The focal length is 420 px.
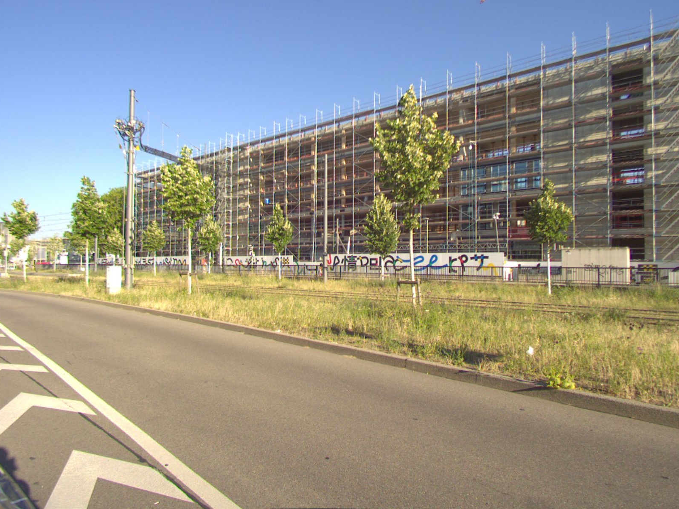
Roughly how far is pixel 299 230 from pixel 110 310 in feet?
172

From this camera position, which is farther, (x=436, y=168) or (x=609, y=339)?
(x=436, y=168)

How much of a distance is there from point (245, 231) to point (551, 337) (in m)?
63.1

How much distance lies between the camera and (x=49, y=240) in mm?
64914

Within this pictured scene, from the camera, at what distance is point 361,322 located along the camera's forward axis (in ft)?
31.2

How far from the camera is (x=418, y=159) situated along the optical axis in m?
10.1

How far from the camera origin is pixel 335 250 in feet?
187

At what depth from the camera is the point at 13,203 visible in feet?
94.0

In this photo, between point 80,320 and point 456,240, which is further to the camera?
point 456,240

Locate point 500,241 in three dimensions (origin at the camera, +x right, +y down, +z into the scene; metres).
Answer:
(15.82, -1.27, 42.53)

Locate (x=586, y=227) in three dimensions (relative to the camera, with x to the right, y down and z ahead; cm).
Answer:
(2258, -241, 3980)

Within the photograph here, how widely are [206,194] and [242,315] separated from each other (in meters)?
7.57

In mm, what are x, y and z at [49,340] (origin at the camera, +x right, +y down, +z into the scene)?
(-5696, 1646, 8072)

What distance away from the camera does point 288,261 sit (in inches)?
2271

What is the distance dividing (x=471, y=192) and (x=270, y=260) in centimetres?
2847

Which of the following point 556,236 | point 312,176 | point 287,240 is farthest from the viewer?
point 312,176

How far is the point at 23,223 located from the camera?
28236 mm

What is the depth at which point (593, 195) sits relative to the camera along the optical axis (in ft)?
130

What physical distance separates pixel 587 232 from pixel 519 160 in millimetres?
9288

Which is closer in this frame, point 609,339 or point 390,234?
point 609,339

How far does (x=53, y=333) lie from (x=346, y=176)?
59.6 m

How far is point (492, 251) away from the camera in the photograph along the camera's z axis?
44.6 meters

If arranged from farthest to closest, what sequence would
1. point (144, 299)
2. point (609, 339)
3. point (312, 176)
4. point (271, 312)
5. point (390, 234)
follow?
1. point (312, 176)
2. point (390, 234)
3. point (144, 299)
4. point (271, 312)
5. point (609, 339)
